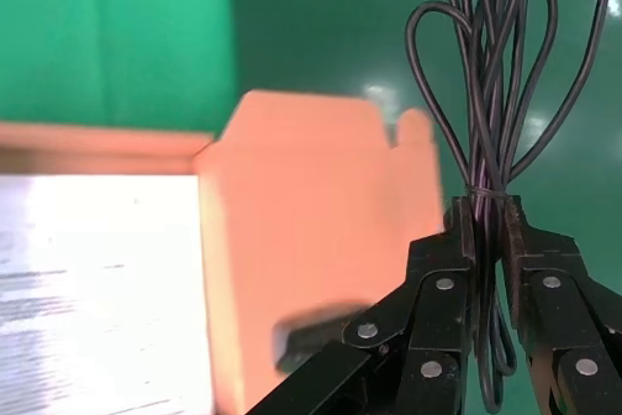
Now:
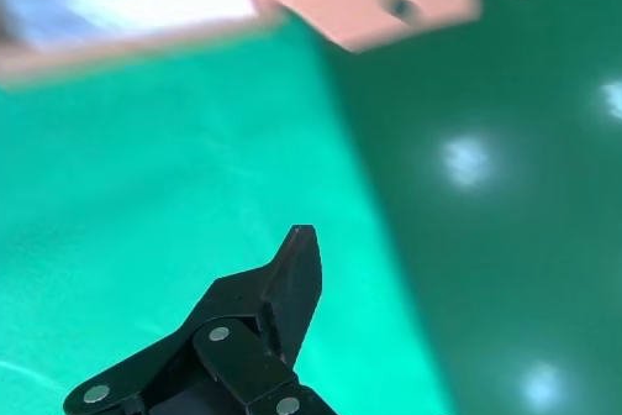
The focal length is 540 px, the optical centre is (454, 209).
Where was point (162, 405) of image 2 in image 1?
on the gripper
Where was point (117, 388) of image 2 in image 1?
on the gripper
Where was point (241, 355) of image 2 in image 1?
on the gripper
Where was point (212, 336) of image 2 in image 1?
on the gripper
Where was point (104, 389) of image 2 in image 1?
on the gripper
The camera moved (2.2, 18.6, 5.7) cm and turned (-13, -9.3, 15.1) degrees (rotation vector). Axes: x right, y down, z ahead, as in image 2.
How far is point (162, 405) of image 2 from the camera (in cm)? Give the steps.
Match in image 1: it moves with the camera, so can't triangulate
Depth ≈ 8.9 cm
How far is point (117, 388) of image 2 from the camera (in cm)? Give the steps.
Match in image 1: it moves with the camera, so can't triangulate
Depth ≈ 8.7 cm
